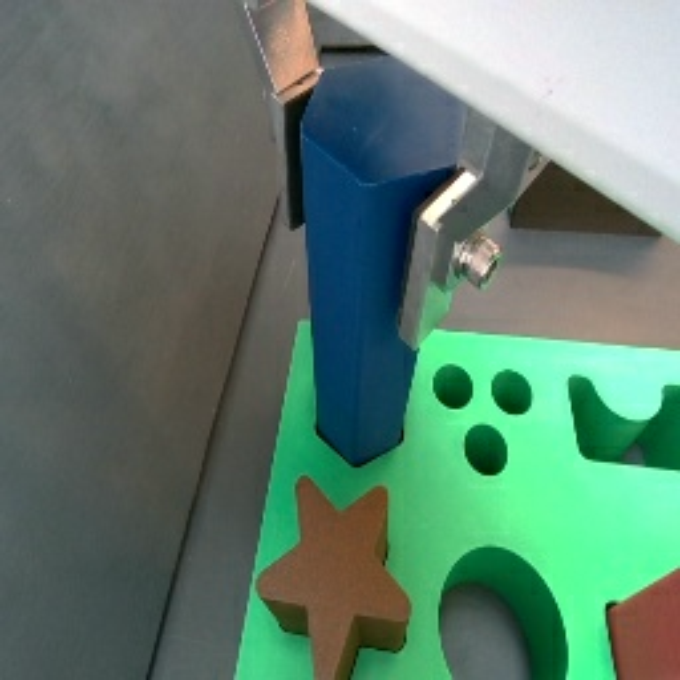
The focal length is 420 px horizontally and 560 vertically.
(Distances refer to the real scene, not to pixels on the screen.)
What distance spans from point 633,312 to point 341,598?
11.27 inches

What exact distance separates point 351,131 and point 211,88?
0.916ft

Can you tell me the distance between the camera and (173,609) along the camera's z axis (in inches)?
9.27

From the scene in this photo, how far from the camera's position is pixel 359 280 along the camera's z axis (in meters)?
0.14

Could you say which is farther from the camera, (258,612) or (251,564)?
(251,564)

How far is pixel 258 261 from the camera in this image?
1.165 ft

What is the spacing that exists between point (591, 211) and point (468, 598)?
0.25 m

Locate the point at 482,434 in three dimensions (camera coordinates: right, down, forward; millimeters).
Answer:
(80, 37, 222)

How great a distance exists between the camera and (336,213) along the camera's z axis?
0.430 feet

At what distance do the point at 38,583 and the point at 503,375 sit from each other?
0.25 meters

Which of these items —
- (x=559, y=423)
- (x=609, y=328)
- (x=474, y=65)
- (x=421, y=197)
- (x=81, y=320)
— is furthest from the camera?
(x=609, y=328)

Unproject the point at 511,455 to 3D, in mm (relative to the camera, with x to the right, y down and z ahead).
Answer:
(91, 43, 209)

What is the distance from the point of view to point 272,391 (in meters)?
0.30

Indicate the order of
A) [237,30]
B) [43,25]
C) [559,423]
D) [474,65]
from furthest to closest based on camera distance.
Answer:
[237,30]
[43,25]
[559,423]
[474,65]

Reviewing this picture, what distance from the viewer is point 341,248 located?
0.450ft

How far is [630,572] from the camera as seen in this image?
18.0 centimetres

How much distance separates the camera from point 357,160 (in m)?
0.12

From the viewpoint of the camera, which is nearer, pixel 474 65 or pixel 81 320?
pixel 474 65

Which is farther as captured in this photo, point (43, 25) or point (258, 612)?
point (43, 25)

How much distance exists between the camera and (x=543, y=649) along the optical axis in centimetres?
19.4

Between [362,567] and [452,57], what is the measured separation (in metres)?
0.12

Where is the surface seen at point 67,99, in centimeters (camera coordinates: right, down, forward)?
(-17.0, -11.7, 26.5)

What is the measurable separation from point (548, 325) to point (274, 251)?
223mm
